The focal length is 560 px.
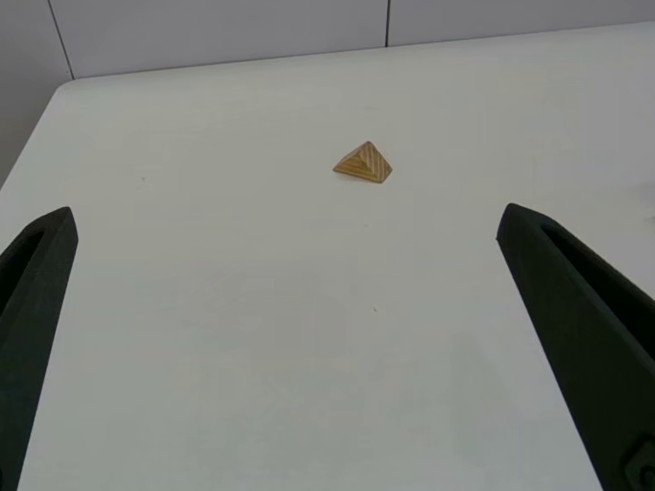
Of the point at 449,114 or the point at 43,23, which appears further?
the point at 43,23

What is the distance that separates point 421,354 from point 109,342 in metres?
0.204

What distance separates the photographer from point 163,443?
310 mm

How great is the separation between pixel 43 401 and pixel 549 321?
0.315 metres

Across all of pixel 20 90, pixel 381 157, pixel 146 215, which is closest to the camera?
pixel 146 215

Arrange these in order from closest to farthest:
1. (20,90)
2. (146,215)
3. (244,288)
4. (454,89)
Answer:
(244,288) → (146,215) → (454,89) → (20,90)

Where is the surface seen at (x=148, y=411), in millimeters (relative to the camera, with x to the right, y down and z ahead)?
(-108, 100, 325)

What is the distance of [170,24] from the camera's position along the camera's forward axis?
0.659m

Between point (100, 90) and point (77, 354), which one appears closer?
point (77, 354)

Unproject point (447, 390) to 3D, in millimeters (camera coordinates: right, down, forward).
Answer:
(69, 86, 341)

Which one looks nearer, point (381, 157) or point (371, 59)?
point (381, 157)

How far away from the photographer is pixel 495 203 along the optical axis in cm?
47.6

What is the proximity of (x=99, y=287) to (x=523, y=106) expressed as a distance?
1.470ft

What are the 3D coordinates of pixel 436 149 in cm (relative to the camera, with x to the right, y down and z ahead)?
(9.9, -9.0, 53.9)

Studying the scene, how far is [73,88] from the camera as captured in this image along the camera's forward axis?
658mm

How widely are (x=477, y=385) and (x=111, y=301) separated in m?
0.252

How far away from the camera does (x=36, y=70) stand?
0.669 meters

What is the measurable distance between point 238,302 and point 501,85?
40.7 cm

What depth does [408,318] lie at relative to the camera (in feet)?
1.255

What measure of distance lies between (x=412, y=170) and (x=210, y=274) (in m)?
0.209

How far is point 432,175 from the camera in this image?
50.7cm

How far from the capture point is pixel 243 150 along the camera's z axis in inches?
21.34

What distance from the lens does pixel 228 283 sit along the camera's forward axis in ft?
1.333
